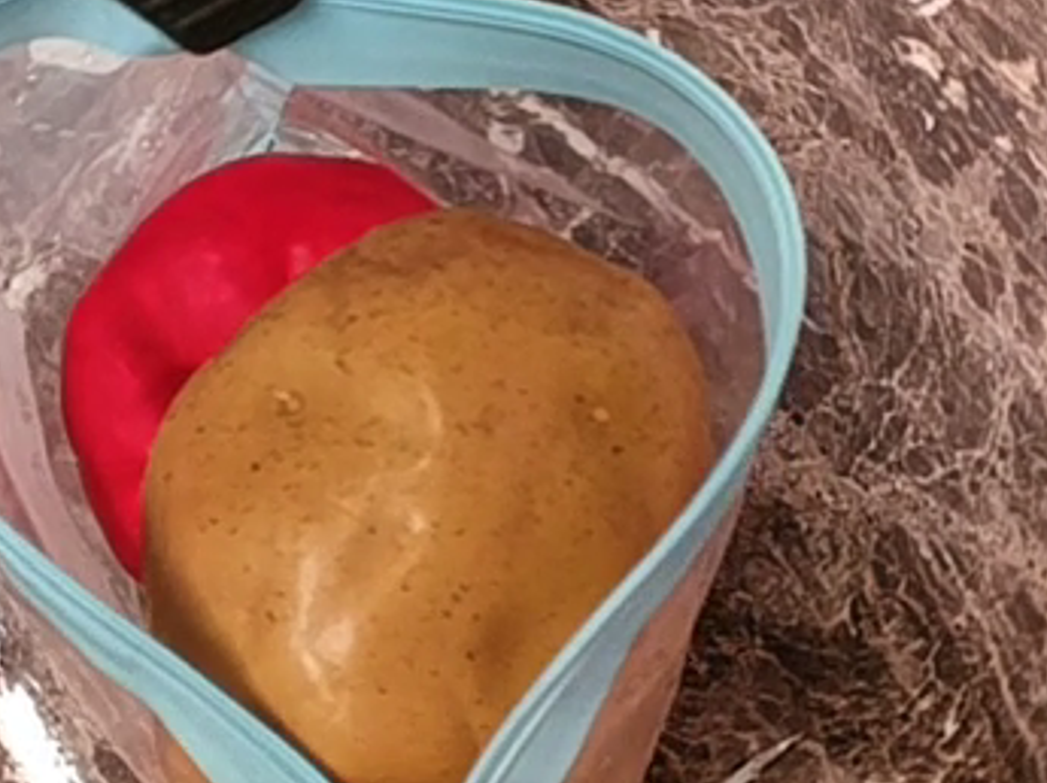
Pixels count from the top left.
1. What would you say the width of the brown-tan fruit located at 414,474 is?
Approximately 4.8cm
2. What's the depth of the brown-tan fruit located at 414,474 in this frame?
Approximately 10.0cm
